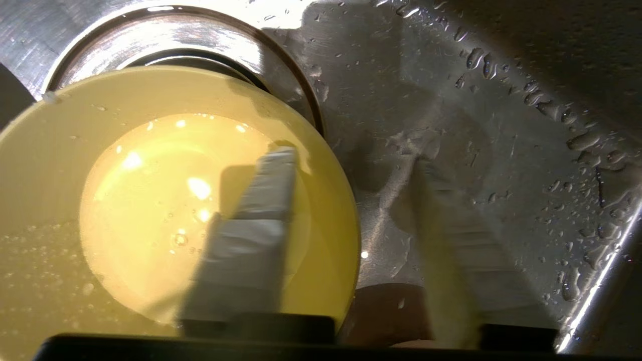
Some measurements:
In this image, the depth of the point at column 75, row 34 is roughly 0.124 m.
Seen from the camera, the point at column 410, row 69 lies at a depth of 0.157 m.
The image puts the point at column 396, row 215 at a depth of 0.168 m.
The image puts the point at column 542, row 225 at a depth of 0.182 m.
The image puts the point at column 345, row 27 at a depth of 0.150 m.
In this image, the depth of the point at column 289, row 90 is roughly 0.147 m.
